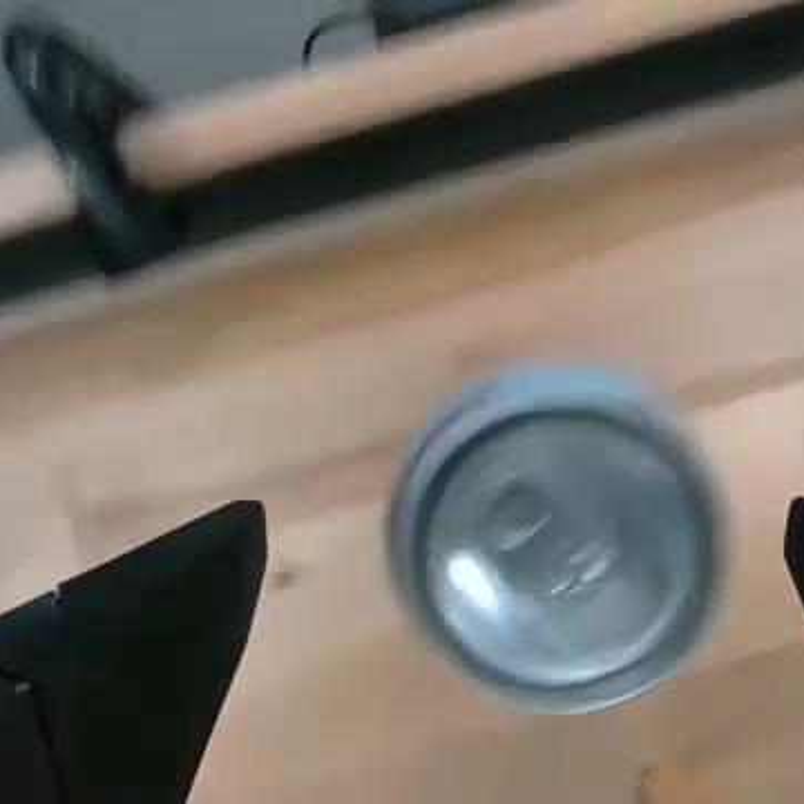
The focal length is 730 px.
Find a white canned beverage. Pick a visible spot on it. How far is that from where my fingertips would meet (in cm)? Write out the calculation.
Where the fingertips would meet: at (533, 534), depth ≈ 11.0 cm
White canned beverage: at (554, 523), depth ≈ 12.3 cm
Forward = object depth - fingertip depth = 12.3 - 11.0 = 1.3 cm
Right of the fingertips ≈ 0.5 cm
Down from the fingertips ≈ 0.1 cm
Distance = sqrt(forward^2 + right^2 + down^2) = sqrt(1.3^2 + 0.5^2 + 0.1^2) = 1.4 cm
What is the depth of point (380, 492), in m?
0.242
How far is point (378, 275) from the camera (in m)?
0.236
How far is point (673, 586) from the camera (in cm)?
12.6
